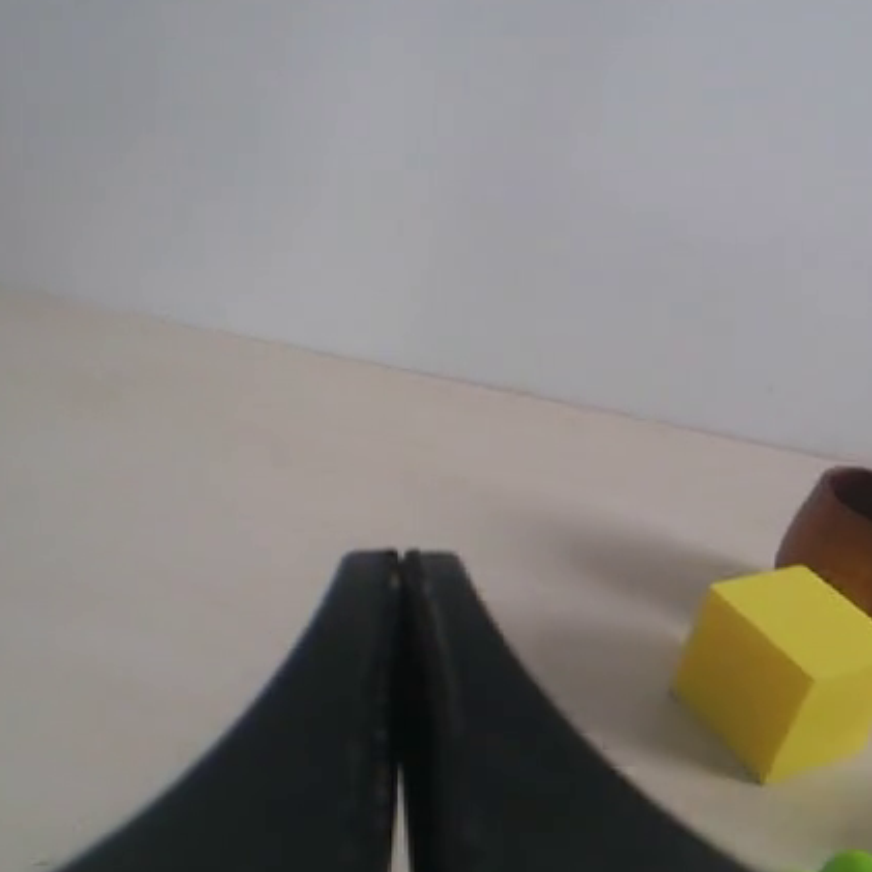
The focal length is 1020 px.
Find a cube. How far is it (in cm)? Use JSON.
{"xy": [788, 670], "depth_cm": 40.4}
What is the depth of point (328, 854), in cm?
6.2
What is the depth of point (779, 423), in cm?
70.3
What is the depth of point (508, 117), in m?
0.627
